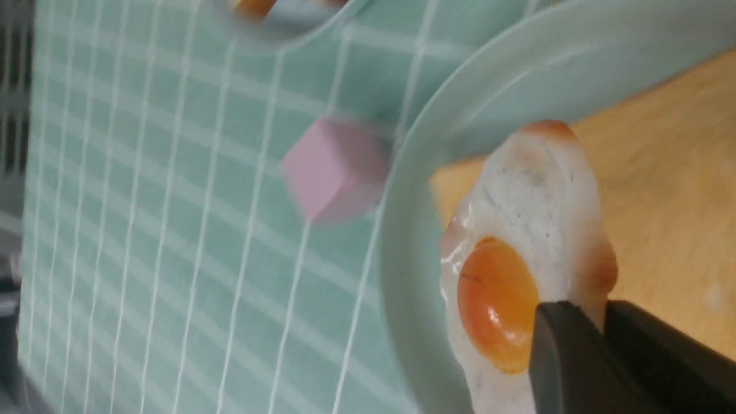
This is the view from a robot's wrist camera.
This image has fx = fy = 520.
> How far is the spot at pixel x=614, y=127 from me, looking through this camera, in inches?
6.6 in
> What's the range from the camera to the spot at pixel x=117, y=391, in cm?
45.5 cm
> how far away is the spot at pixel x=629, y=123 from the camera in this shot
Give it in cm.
16.4 cm
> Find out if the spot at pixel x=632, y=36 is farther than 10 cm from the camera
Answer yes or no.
Yes
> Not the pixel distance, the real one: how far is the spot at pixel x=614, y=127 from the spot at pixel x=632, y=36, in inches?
1.4 in
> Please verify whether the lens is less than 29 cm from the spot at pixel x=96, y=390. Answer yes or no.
No
